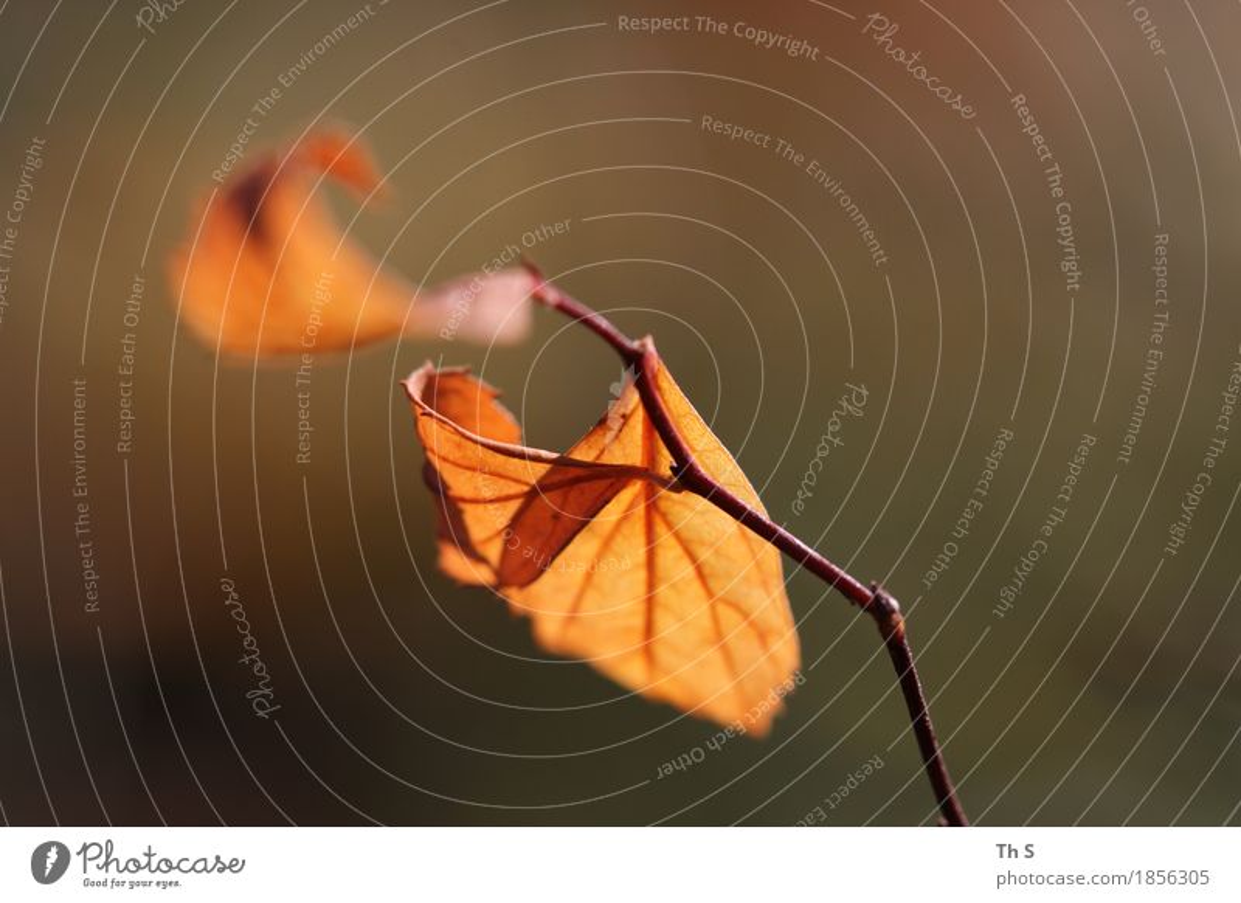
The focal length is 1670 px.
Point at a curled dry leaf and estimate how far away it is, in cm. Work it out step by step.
Pixel: (613, 546)
Endpoints: (405, 388), (793, 680)
Span in pixels = √((793 - 405)² + (680 - 388)²) = 486 px
Real span ≈ 5.5 cm
Distance = focal length × real span / span in pixels = 1670 × 5.5 / 486 = 18.9 cm
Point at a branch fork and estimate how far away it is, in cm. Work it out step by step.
Pixel: (771, 532)
Endpoints: (529, 262), (967, 821)
Span in pixels = √((967 - 529)² + (821 - 262)²) = 710 px
Real span ≈ 7.1 cm
Distance = focal length × real span / span in pixels = 1670 × 7.1 / 710 = 16.7 cm
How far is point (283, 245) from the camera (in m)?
0.189
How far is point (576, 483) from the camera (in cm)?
17.9
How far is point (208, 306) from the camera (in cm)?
19.5
